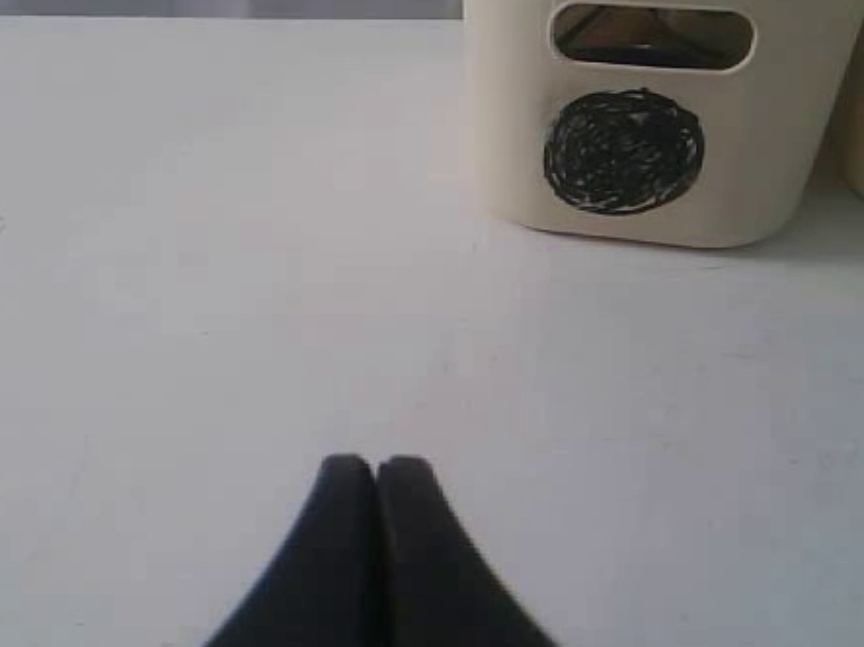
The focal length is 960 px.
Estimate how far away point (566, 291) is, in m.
0.427
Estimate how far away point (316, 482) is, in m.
0.336
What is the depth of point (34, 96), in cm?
61.5
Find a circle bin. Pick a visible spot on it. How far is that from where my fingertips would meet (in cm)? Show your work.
Where the fingertips would meet: pixel (374, 525), depth ≈ 12.0 cm
Circle bin: pixel (662, 152), depth ≈ 41.3 cm
Forward = object depth - fingertip depth = 41.3 - 12.0 = 29.3 cm
Right of the fingertips ≈ 12.7 cm
Down from the fingertips ≈ -8.2 cm
Total distance = sqrt(forward^2 + right^2 + down^2) = sqrt(29.3^2 + 12.7^2 + (-8.2)^2) = 33.0 cm
